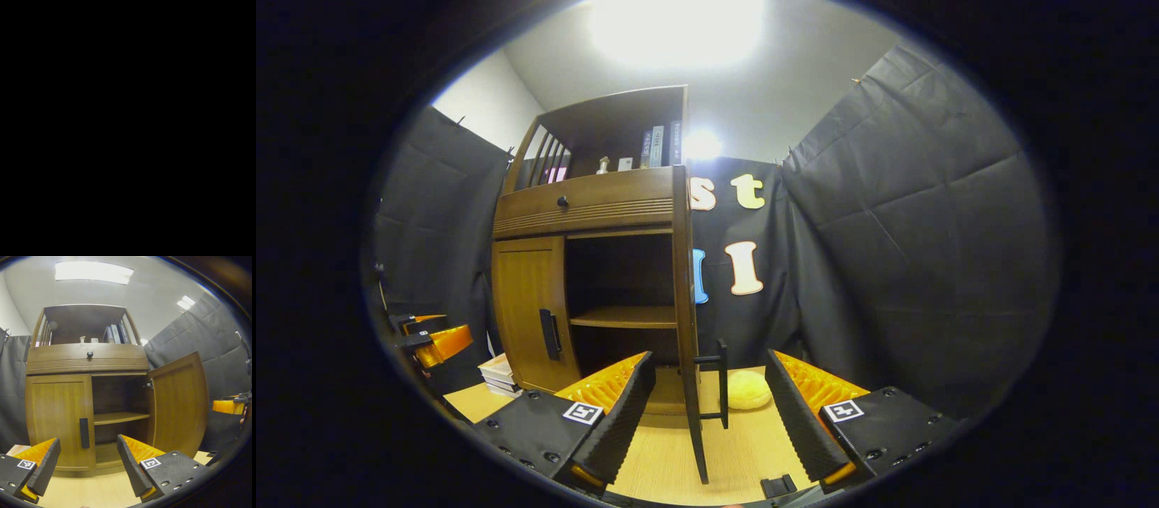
- How far does the double-door shoe cabinet seen at [88, 361] lie from the point of view of this shot, in centimetres?
- I'd say 47.0cm.
- Depth check: which is nearer the camera, point [144, 372] or point [85, 351]?
- Point [85, 351] sits closer.
- Nearer to camera: point [135, 430], or point [95, 337]?
- Going with point [135, 430].
- Find the depth of point [41, 317]. Answer in centimetres.
- Roughly 47.2cm from the viewpoint.
- Let me know whether point [127, 463] is farther from the camera than 21cm.
- no
- Depth of point [99, 311] from the viewer, in centimetres?
- Roughly 70.3cm.
- What is the Euclidean distance between point [135, 430] and the double-door shoe cabinet seen at [88, 361], in centimetres?
- My estimate is 58.2cm.
